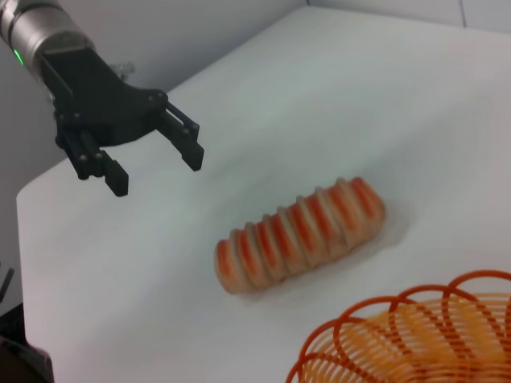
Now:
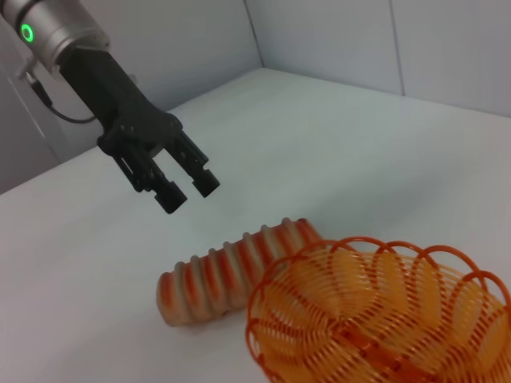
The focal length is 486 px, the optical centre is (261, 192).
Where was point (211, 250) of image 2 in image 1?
[265, 216]
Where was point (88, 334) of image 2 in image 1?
[153, 301]
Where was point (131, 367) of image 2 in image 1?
[196, 334]
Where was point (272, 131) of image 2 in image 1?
[321, 79]
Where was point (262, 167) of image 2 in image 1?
[312, 120]
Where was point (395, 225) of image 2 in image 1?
[460, 178]
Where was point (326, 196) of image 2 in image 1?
[382, 149]
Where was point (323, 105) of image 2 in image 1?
[374, 45]
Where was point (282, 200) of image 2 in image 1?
[335, 156]
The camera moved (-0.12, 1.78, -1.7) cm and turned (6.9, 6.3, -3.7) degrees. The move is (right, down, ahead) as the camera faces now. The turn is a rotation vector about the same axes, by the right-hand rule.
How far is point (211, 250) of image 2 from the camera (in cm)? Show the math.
Match in image 1: (265, 216)
Lens distortion: small
Corrected for the turn = (265, 216) rotated by (-6.9, -6.3, 3.7) degrees = (208, 274)
Disparity in y = 274 - 250 = 24 px
Pixels from centre = 274 - 192 = 82 px
Depth = (focal length * move down - pixels from centre * move ahead) / disparity = (486 * 1.78 - 82 * (-1.7)) / 24 = (865.08 - (-139.4)) / 24 = 1004.48 / 24 = 41.9 cm
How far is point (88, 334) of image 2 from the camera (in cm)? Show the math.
Match in image 1: (153, 301)
Lens distortion: small
Corrected for the turn = (153, 301) rotated by (-6.9, -6.3, 3.7) degrees = (81, 360)
Disparity in y = 360 - 334 = 26 px
Pixels from centre = 360 - 192 = 168 px
Depth = (focal length * move down - pixels from centre * move ahead) / disparity = (486 * 1.78 - 168 * (-1.7)) / 26 = (865.08 - (-285.6)) / 26 = 1150.68 / 26 = 44.3 cm
